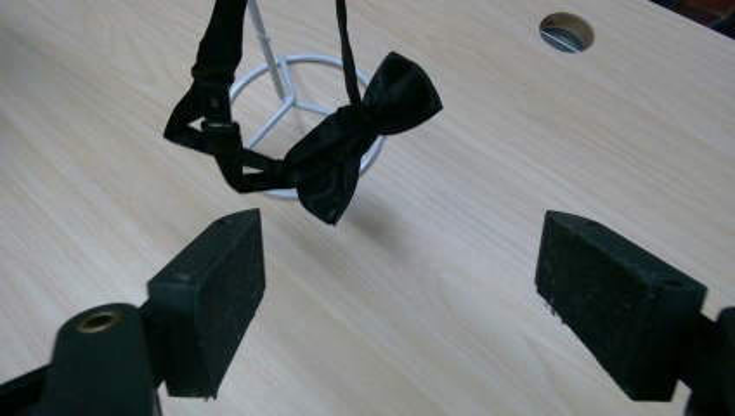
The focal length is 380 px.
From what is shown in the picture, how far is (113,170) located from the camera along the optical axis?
299 mm

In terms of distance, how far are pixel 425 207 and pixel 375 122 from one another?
115 mm

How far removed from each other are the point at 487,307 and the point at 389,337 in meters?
0.070

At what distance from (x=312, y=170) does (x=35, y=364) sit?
9.05 inches

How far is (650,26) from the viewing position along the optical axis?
345 mm

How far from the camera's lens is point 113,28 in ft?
1.163

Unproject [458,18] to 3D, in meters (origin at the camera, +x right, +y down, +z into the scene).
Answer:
(0.086, -0.178, 0.352)

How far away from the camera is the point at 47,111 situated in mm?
322

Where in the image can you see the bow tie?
(347,148)

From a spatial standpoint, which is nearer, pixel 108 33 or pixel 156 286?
pixel 156 286

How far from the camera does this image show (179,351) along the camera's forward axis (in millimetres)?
65

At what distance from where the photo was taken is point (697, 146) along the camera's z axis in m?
0.297

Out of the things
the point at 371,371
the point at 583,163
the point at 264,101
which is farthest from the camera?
the point at 264,101

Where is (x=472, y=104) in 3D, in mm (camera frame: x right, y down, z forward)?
(88, -86, 316)

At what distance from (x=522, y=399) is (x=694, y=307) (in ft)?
0.671

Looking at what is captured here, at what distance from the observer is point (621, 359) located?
0.070 metres

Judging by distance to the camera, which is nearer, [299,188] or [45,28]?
[299,188]

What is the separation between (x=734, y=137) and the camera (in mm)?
300
